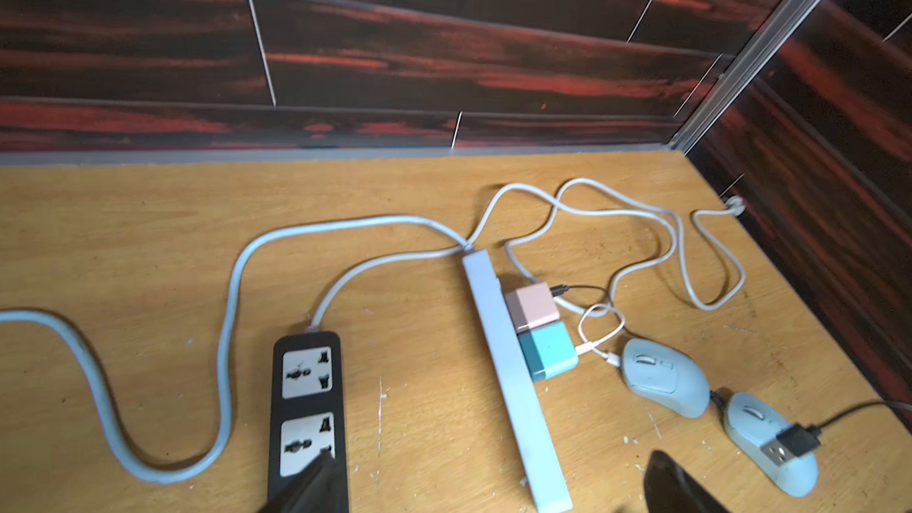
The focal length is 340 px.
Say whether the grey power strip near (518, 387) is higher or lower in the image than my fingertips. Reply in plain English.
In the image, the grey power strip near (518, 387) appears higher than the fingertips.

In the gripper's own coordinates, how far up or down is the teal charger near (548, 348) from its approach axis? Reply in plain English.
In the tool frame, the vertical correction needed to align with the teal charger near (548, 348) is 10.2 cm down.

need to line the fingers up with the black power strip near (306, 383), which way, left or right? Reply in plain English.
Relative to the gripper, the black power strip near (306, 383) is on the left.

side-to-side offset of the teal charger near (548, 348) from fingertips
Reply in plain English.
Compared with the fingertips, the teal charger near (548, 348) sits off to the side by 5.7 cm right.

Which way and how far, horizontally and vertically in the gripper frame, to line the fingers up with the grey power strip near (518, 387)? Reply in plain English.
Aligning the claw with the grey power strip near (518, 387) in the end effector's frame takes 2.9 cm right and 12.1 cm down.

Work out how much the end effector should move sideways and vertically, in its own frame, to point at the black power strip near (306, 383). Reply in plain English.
To line the gripper up with the black power strip near (306, 383) in its own frame, it should move 13.3 cm left and 9.5 cm down.

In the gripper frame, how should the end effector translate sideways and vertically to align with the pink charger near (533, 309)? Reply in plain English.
The sideways and vertical offset from the gripper's axis to the pink charger near (533, 309) is 4.7 cm right and 8.3 cm down.

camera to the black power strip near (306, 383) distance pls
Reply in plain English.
The depth of the black power strip near (306, 383) is 25.6 cm.

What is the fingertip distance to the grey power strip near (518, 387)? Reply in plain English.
The distance from the fingertips to the grey power strip near (518, 387) is 19.8 cm.

